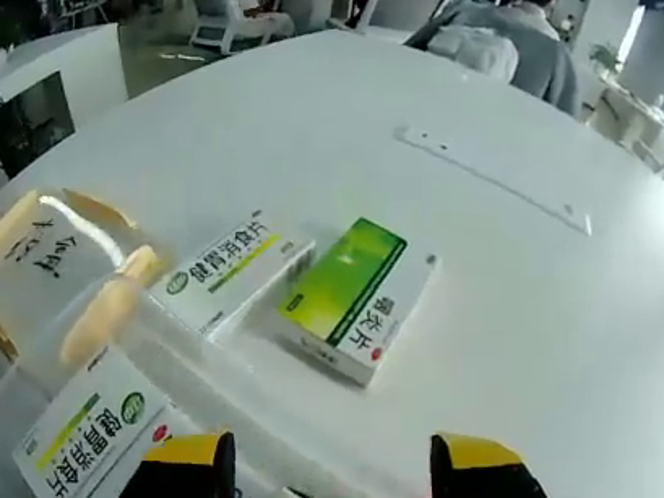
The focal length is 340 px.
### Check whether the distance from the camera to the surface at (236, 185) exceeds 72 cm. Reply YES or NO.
NO.

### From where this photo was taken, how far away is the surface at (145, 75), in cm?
263.8 cm.

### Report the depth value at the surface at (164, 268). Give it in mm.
262 mm.

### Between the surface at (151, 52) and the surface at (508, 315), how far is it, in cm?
439.0 cm.

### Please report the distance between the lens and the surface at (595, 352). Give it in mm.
250 mm.

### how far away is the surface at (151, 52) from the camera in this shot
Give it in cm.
316.5 cm.

